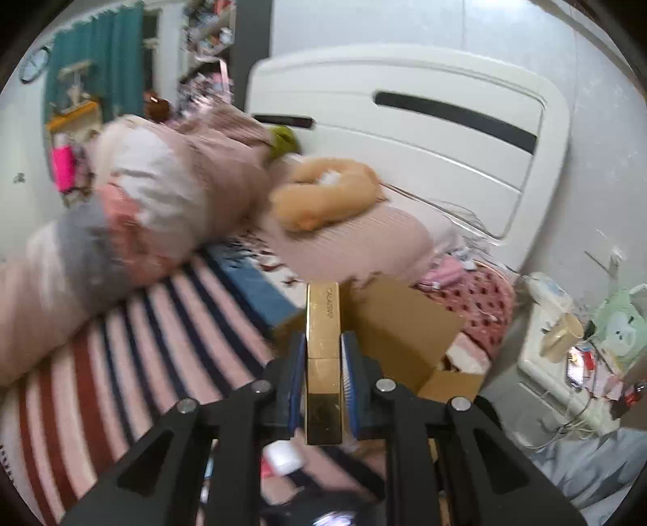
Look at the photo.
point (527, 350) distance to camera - 411 mm
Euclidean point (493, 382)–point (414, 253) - 399 mm
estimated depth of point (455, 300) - 504 mm
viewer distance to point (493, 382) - 476 mm
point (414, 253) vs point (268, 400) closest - point (268, 400)
